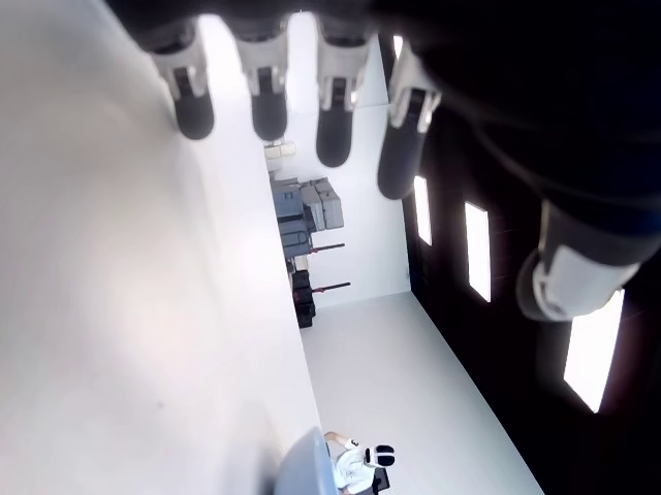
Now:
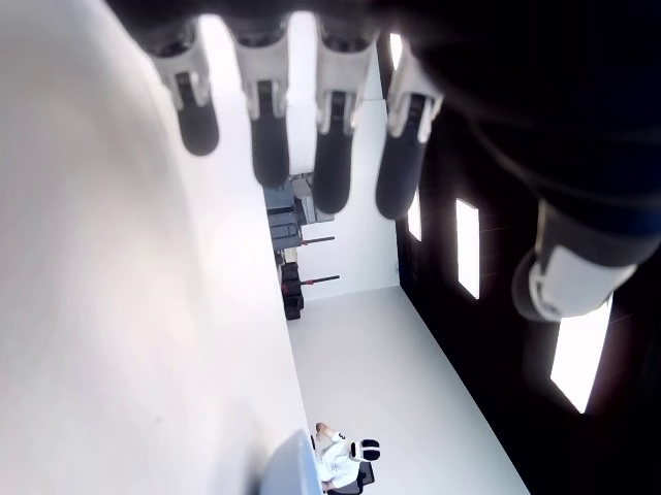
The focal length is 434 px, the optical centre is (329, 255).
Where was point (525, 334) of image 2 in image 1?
[537, 335]
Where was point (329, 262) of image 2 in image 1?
[340, 269]
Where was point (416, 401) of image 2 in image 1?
[430, 406]
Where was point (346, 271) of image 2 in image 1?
[357, 278]
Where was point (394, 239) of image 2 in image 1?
[404, 245]
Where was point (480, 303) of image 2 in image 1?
[492, 306]
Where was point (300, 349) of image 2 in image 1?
[312, 356]
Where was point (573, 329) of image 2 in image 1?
[586, 328]
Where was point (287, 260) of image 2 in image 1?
[298, 268]
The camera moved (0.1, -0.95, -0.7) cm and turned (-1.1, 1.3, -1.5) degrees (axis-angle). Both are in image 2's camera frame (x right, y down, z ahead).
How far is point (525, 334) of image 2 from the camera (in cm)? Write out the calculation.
Match in image 1: (537, 335)
Lens distortion: too large to triangulate
Estimated depth ≈ 325.9 cm
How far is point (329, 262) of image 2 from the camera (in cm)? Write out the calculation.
Match in image 1: (340, 269)
Lens distortion: small
Corrected for the turn = (340, 269) rotated by (1.1, -1.3, 1.5) degrees = (330, 261)
Shift in x = 330 - 329 = 1 px, too small to triangulate
Estimated depth ≈ 531.3 cm
